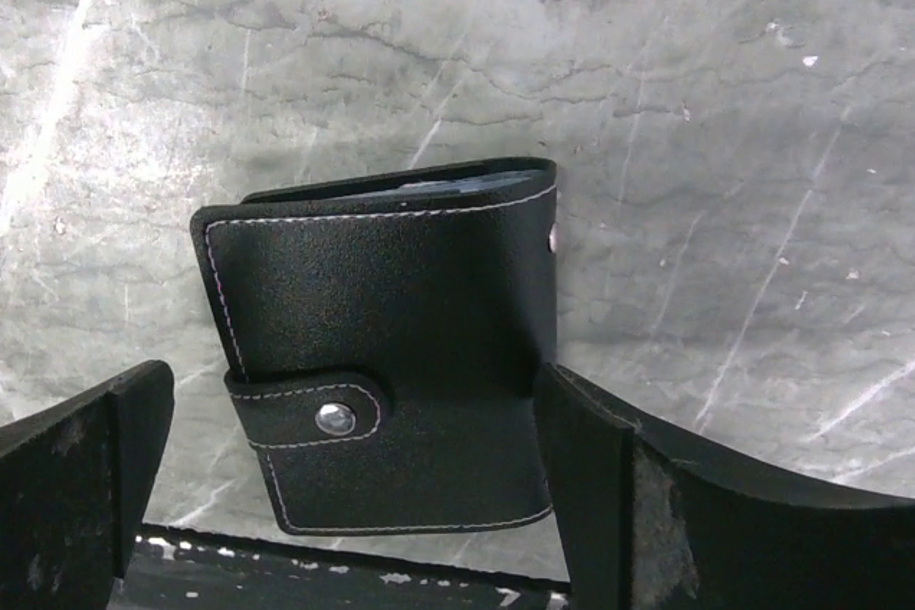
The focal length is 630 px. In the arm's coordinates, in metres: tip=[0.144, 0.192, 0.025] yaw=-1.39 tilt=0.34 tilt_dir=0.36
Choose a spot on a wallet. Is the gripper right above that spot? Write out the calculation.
Wallet: at (379, 276)
Where the gripper would land: (351, 380)
Error right in the picture ≈ 0.007 m
Error up in the picture ≈ 0.028 m
Picture right, in the arm's axes = (cos(yaw), sin(yaw)) = (cos(-1.39), sin(-1.39)) = (0.180, -0.984)
Picture up, in the arm's axes = (-sin(yaw), cos(yaw)) = (0.984, 0.180)
Move = error right · picture right + error up · picture up = 0.007 · (0.180, -0.984) + 0.028 · (0.984, 0.180) = (0.029, -0.002) m
New position = tip + move = (0.144, 0.192) + (0.029, -0.002) = (0.173, 0.190) m
Distance to move = √(0.029² + (-0.002)²) = 0.029 m
Lined up (within 0.02 m)? 0.029 ≥ 0.02, so no
